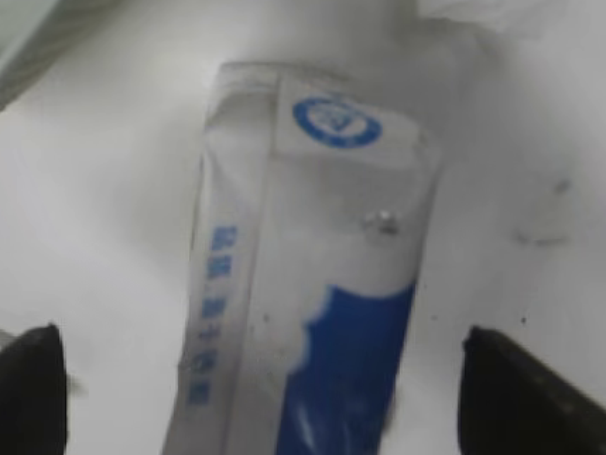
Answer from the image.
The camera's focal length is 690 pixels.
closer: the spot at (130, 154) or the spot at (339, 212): The spot at (339, 212)
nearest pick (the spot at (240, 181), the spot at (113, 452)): The spot at (240, 181)
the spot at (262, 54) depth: 204 mm
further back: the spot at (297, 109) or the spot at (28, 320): The spot at (28, 320)
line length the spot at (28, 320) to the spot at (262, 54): 114 mm
